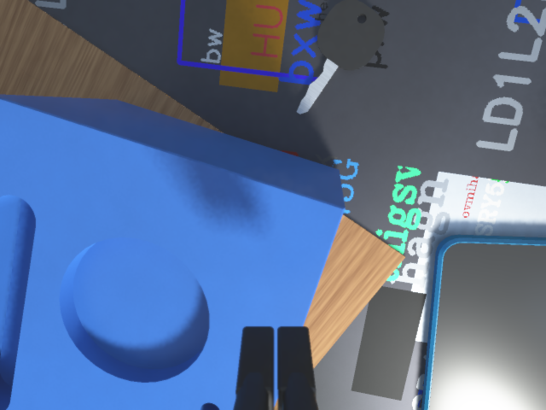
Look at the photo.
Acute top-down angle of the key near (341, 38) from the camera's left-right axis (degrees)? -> 56
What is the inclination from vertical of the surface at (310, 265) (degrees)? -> 90
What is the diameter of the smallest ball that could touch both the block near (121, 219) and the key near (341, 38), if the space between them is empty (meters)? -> 0.02
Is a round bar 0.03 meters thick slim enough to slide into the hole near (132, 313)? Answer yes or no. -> yes
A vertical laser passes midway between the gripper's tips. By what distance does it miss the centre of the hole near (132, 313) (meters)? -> 0.05
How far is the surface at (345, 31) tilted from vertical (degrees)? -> 90
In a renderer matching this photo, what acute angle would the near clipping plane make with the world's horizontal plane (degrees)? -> 15
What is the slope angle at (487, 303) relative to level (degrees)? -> 0
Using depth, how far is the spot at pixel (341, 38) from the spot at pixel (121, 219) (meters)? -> 0.12
